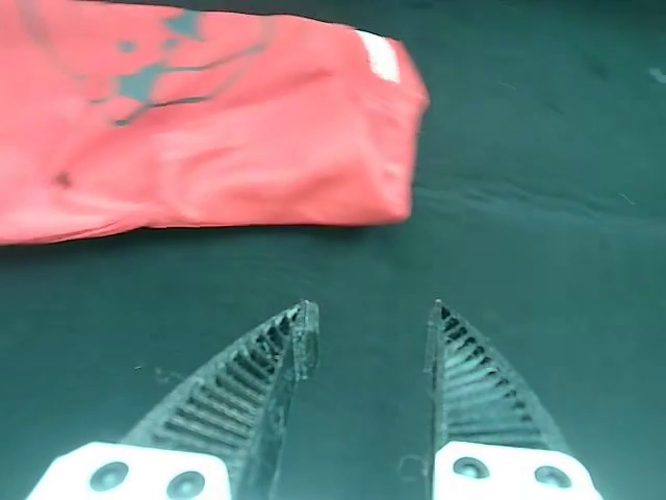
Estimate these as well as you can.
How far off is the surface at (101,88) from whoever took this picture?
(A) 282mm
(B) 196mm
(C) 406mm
(A)
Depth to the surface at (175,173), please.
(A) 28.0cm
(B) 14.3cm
(A)
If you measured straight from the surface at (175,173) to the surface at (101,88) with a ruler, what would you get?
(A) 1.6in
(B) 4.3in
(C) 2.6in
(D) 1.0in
(C)
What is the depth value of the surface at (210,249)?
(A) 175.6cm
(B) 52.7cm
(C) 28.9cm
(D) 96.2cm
(C)
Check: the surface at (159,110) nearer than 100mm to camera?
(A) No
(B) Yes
(A)
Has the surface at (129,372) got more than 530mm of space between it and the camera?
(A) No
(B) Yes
(A)
